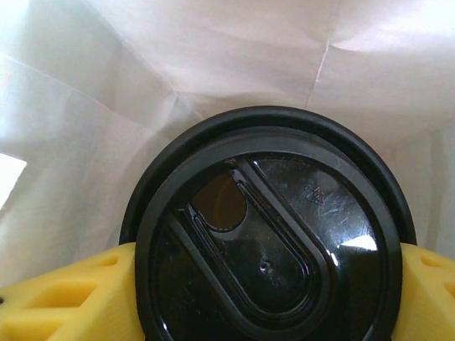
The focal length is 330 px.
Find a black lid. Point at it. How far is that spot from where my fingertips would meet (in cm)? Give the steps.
Where the fingertips would meet: at (268, 262), depth ≈ 9.4 cm
Black lid: at (269, 240), depth ≈ 8.6 cm
Forward = object depth - fingertip depth = 8.6 - 9.4 = -0.8 cm
Right of the fingertips ≈ 0.0 cm
Down from the fingertips ≈ -0.9 cm
Total distance = √(forward² + right² + down²) = √((-0.8)² + 0.0² + (-0.9)²) = 1.2 cm
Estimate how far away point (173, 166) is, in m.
0.10
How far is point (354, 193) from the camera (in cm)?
8.6
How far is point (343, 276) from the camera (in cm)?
8.4
